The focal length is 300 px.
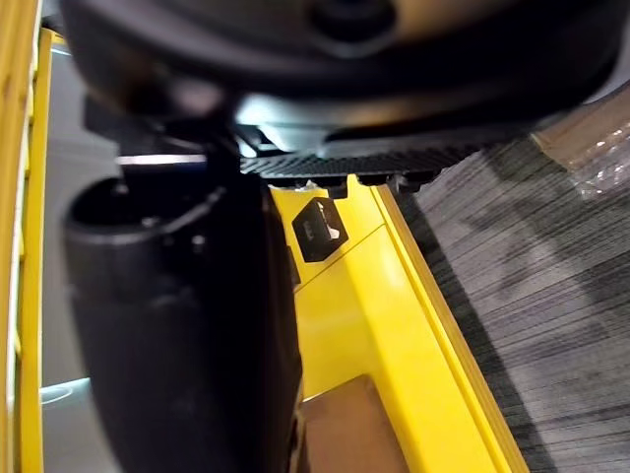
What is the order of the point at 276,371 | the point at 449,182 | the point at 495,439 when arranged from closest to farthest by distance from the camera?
the point at 276,371, the point at 495,439, the point at 449,182

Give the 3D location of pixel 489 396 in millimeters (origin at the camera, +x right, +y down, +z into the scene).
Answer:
(269, 248, 474)

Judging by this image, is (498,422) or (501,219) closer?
(498,422)

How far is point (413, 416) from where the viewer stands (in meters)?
0.514

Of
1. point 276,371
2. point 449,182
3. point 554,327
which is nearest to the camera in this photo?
point 276,371

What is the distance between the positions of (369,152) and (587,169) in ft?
2.062

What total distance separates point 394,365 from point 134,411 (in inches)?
22.28

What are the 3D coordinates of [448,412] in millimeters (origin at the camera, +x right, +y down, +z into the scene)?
(200, 269, 468)

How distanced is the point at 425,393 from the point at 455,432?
0.064 m

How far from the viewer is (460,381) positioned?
18.05 inches

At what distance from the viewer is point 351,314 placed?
0.613 metres

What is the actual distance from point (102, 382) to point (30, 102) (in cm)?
38.4

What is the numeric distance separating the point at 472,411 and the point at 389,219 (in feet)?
1.073

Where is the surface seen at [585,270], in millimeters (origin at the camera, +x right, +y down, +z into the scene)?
(454, 50, 507)

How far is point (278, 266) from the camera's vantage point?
53 mm

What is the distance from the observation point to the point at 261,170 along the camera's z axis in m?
0.064

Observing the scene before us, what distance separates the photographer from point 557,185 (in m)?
0.531

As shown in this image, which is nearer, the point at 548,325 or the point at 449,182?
the point at 548,325

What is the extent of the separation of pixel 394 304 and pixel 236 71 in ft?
1.740

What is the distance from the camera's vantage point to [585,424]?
51.3cm

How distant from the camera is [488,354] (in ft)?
2.072

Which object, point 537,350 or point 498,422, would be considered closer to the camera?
point 498,422

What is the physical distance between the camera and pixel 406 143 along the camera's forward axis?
6.0 cm
